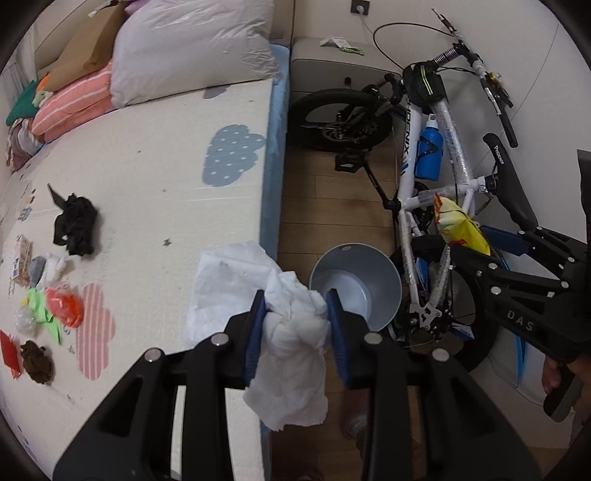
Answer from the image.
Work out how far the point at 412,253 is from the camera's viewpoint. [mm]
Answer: 547
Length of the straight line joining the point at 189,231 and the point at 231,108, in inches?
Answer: 11.9
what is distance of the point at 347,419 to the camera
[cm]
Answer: 53.9
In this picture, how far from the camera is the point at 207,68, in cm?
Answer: 40.8
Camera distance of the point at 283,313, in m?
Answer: 0.100
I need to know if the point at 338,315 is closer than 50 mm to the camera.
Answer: no
